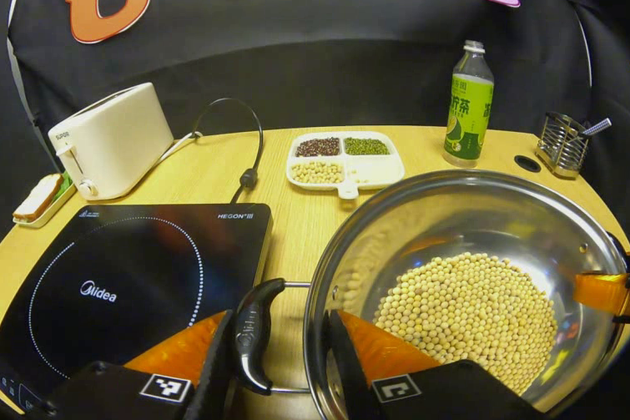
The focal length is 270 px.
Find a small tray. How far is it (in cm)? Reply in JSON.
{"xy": [375, 171], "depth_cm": 30.5}
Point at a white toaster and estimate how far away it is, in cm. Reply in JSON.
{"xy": [112, 139], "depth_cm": 31.9}
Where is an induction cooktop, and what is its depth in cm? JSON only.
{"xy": [145, 267], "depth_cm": 18.2}
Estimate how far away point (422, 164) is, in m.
0.317
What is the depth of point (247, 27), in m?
0.424
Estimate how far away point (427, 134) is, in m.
0.389
